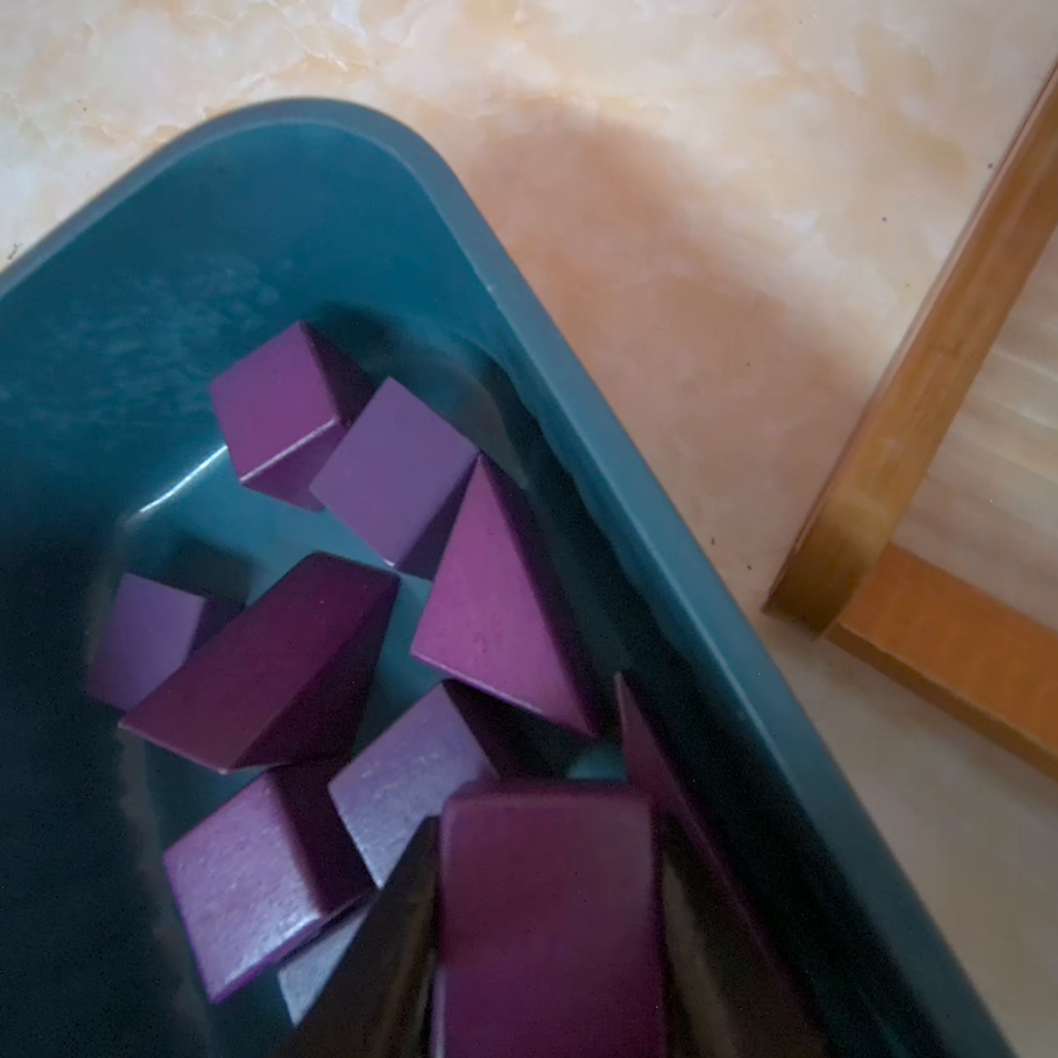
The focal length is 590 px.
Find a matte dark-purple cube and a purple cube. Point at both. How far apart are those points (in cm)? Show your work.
Matte dark-purple cube: at (444, 746), depth: about 11.3 cm
Purple cube: at (291, 396), depth: about 13.9 cm
Difference in the image plane: about 7.8 cm
Depth difference = 13.9 - 11.3 = 2.6 cm
Distance = sqrt(difference in the image plane^2 + depth difference^2) = sqrt(7.8^2 + 2.6^2) = 8.2 cm
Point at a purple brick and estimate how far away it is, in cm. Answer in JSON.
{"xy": [262, 702], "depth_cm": 12.6}
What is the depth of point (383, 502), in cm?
12.8
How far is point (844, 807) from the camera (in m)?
0.061
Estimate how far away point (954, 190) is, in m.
0.144
